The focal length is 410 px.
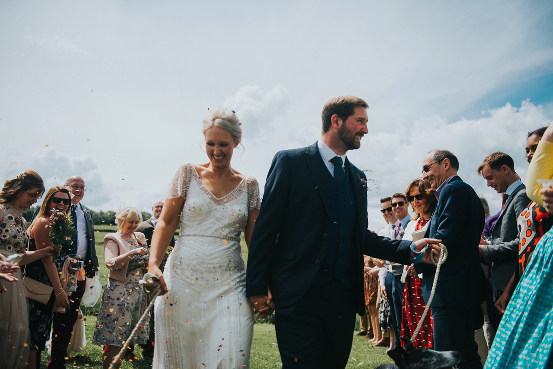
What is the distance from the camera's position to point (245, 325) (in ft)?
9.75

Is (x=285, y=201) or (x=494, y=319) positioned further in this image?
(x=494, y=319)

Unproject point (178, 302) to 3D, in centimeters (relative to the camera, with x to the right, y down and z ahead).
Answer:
(-73, 87, 303)

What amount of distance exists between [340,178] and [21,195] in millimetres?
3800

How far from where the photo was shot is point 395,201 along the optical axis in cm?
710

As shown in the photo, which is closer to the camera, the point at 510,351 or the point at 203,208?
the point at 510,351

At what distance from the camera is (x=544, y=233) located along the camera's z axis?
2.95 metres

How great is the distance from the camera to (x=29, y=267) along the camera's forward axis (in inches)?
195

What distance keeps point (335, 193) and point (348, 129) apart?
0.50 metres

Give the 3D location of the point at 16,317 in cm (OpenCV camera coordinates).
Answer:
(-272, 139, 429)

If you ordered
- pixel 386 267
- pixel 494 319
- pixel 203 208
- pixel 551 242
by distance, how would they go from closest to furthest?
pixel 551 242, pixel 203 208, pixel 494 319, pixel 386 267

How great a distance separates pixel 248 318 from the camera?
300 centimetres

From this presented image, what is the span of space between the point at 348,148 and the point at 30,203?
385 centimetres

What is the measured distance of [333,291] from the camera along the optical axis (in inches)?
109

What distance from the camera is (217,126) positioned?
10.5 ft

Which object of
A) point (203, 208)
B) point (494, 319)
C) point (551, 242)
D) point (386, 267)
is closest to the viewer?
point (551, 242)

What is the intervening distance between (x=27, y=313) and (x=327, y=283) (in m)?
3.61

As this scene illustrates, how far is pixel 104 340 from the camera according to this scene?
207 inches

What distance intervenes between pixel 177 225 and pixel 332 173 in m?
1.30

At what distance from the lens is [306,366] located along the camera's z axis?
8.42ft

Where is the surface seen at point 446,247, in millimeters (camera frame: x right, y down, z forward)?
(1533, 568, 3688)

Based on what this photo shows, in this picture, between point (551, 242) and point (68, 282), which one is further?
point (68, 282)

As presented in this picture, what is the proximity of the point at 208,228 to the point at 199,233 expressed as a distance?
0.07 metres
